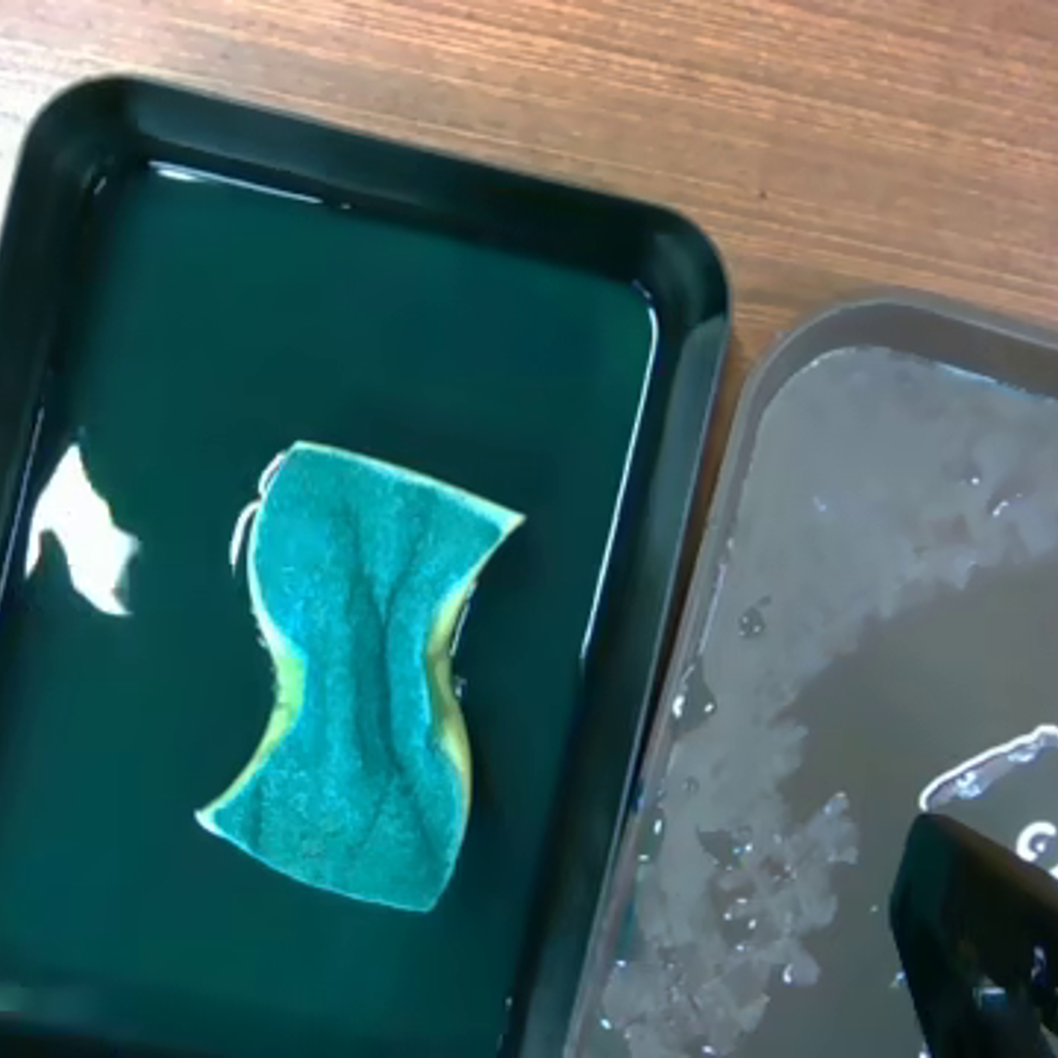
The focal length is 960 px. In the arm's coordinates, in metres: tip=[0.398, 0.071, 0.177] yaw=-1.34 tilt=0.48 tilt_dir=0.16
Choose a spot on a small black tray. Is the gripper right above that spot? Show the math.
Small black tray: at (10, 383)
Where the gripper would land: (392, 674)
Offset right in the picture ≈ -0.107 m
Offset up in the picture ≈ 0.078 m
Picture right, in the arm's axes = (cos(yaw), sin(yaw)) = (cos(-1.34), sin(-1.34)) = (0.229, -0.973)
Picture up, in the arm's axes = (-sin(yaw), cos(yaw)) = (0.973, 0.229)
Move = offset right · picture right + offset up · picture up = -0.107 · (0.229, -0.973) + 0.078 · (0.973, 0.229) = (0.051, 0.122) m
Goal = tip + move = (0.398, 0.071) + (0.051, 0.122) = (0.449, 0.193) m
Length of the move = √(0.051² + 0.122²) = 0.132 m
Lined up (within 0.02 m)? 0.132 ≥ 0.02, so no
